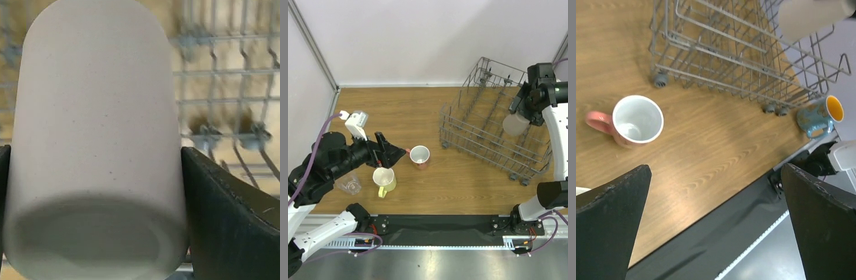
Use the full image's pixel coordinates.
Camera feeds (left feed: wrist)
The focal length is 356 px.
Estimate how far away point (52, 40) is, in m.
0.14
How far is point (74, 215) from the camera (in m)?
0.10
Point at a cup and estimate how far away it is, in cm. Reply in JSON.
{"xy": [96, 117], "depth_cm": 11.5}
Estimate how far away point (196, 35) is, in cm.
37.6
